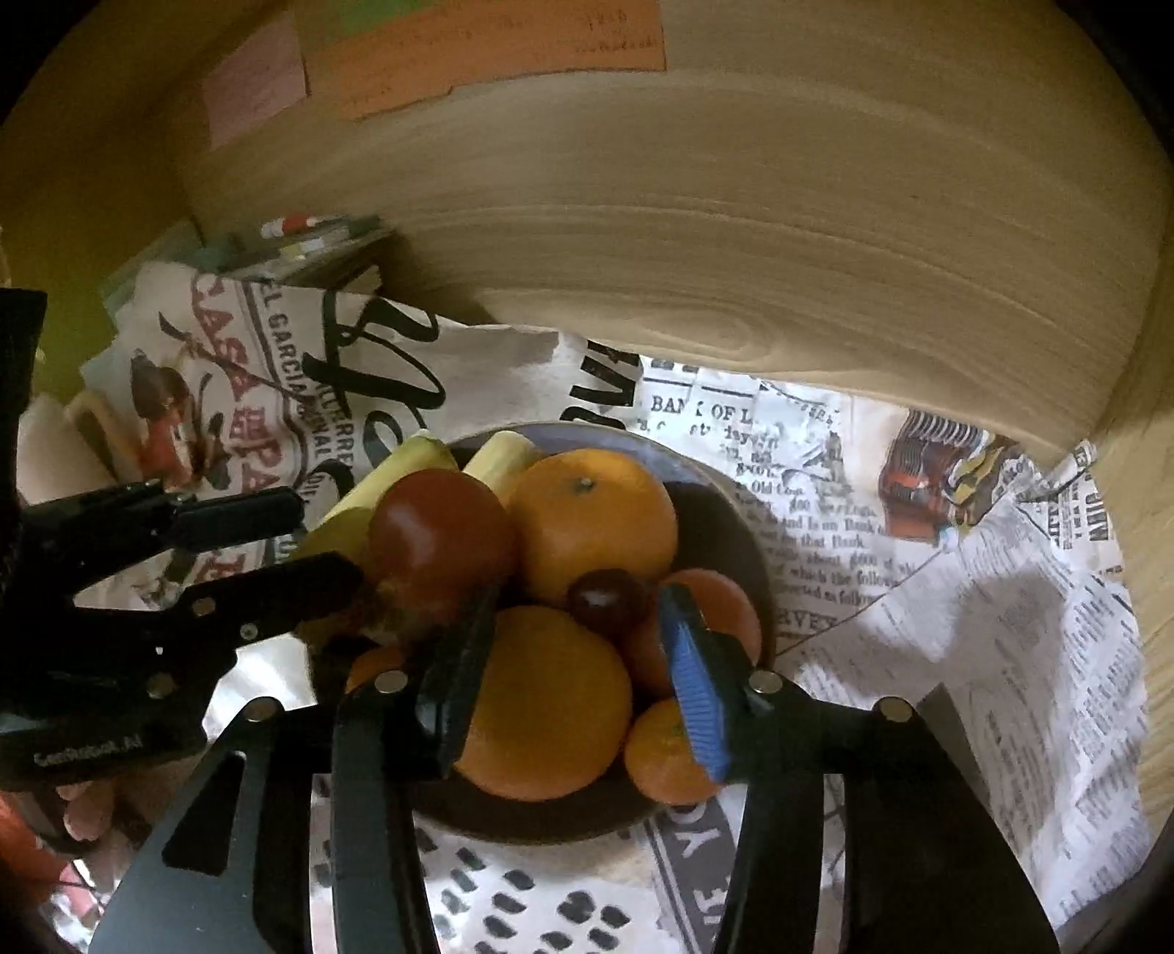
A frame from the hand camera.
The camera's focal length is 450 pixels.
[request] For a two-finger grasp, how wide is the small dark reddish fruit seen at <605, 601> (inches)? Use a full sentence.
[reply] To grasp the small dark reddish fruit seen at <605, 601>, the gripper must open about 0.9 inches.
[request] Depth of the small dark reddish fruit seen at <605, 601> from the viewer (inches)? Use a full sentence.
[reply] The small dark reddish fruit seen at <605, 601> has a depth from the camera of 5.1 inches.
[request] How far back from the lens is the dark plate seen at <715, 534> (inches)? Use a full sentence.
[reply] The photo places the dark plate seen at <715, 534> at a depth of 7.5 inches.
